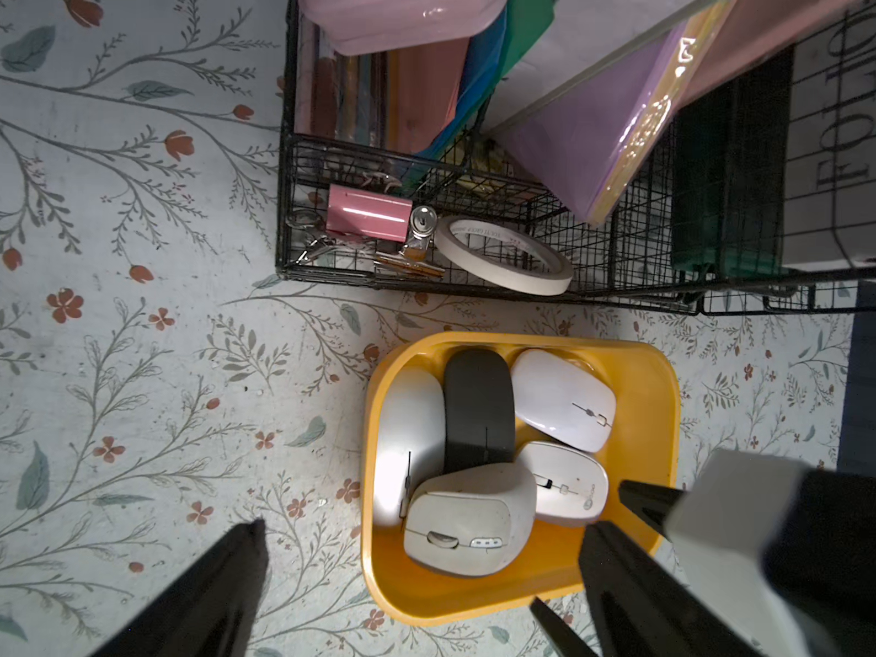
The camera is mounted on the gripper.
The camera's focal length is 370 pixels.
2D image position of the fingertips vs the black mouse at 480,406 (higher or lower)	lower
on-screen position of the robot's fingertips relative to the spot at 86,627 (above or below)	above
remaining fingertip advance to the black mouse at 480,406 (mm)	151
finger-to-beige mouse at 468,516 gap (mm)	150
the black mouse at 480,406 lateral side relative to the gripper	right
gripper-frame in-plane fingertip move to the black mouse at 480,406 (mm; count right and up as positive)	(46, -77)
